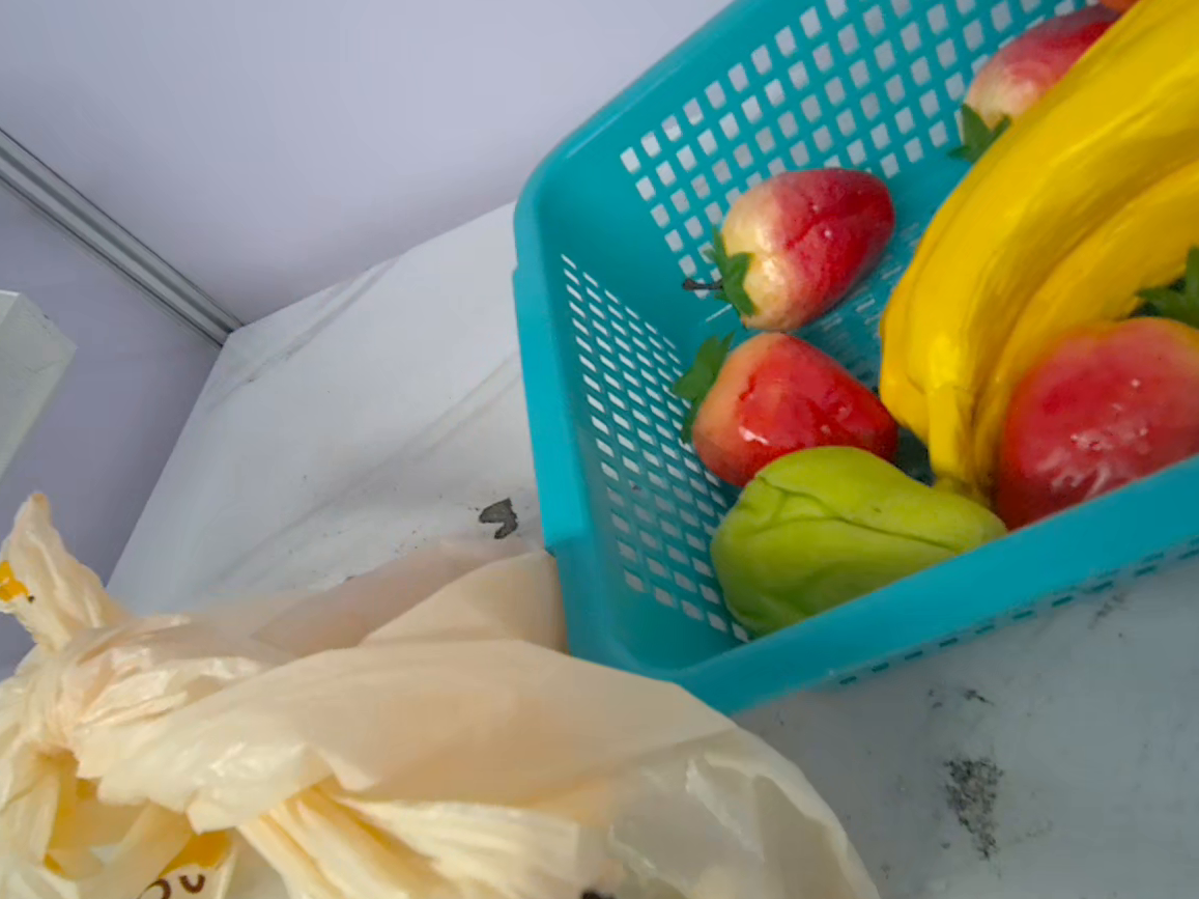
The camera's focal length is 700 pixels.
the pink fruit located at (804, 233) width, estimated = 6.0 cm
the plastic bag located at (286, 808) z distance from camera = 10.6 cm
